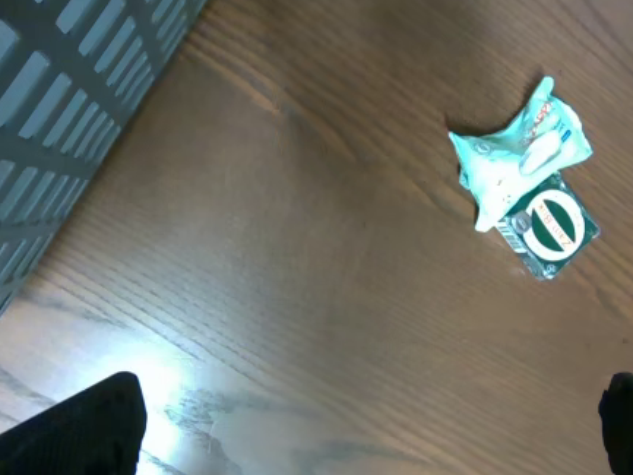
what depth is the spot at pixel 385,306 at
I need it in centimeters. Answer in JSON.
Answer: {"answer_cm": 36.5}
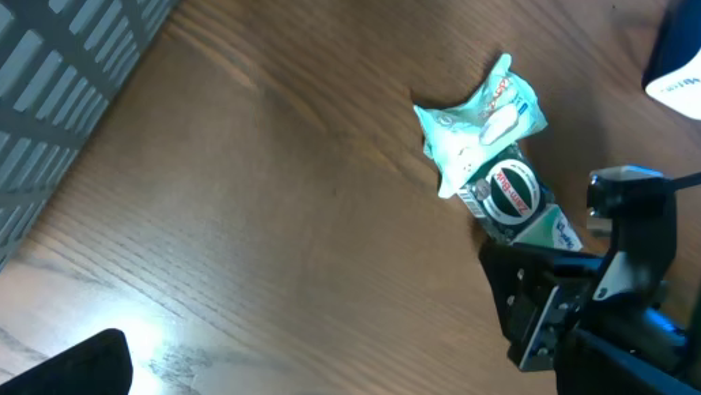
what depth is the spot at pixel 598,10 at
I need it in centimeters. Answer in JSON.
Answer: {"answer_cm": 43.5}
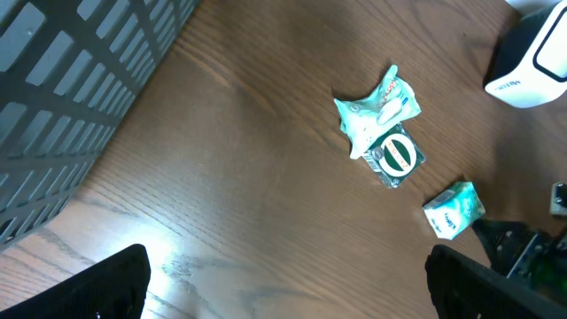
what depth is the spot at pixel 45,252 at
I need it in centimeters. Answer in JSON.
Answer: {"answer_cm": 30.3}
